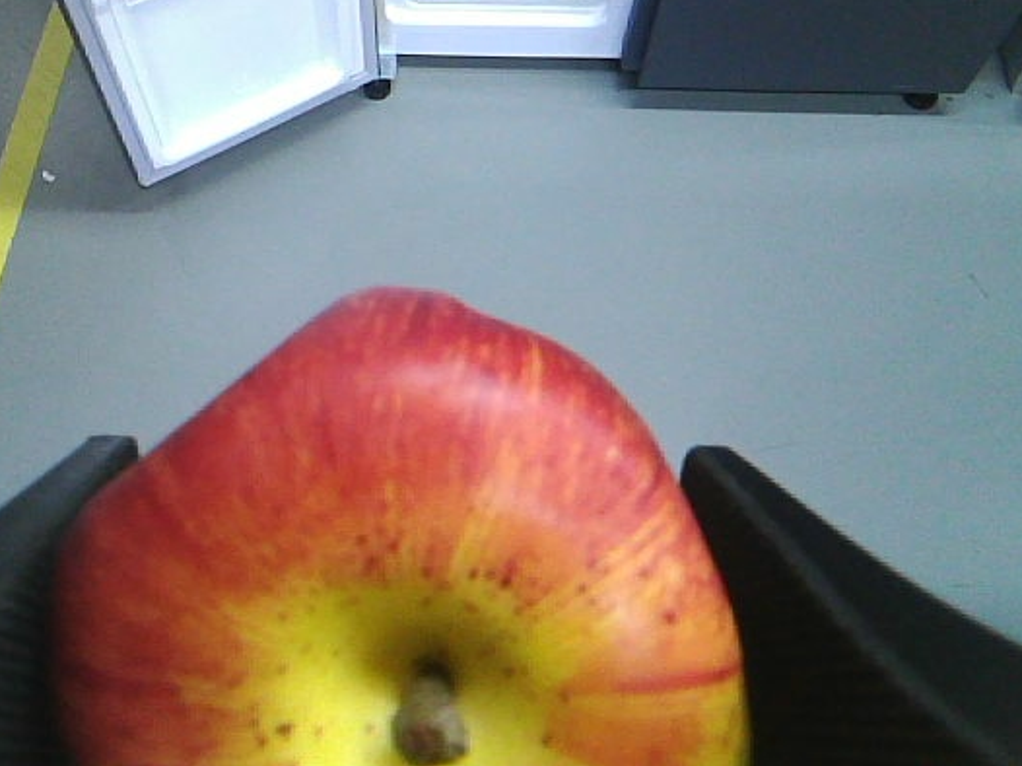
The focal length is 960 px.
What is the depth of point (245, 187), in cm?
136.5
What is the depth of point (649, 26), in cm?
131.0
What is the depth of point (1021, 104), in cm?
142.5
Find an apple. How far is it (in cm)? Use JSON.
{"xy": [420, 549], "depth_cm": 8.9}
